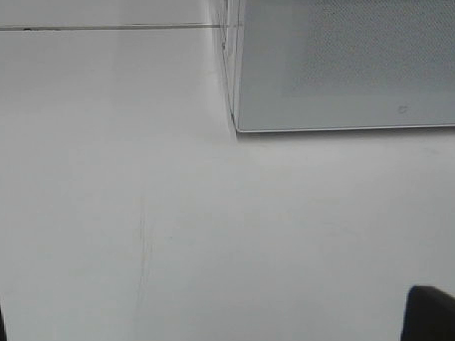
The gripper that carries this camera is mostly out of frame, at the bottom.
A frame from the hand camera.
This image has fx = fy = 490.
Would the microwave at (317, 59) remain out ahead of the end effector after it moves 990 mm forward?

No

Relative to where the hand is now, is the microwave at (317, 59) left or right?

From what I can see, right.

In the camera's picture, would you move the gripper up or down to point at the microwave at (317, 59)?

Camera frame says up.

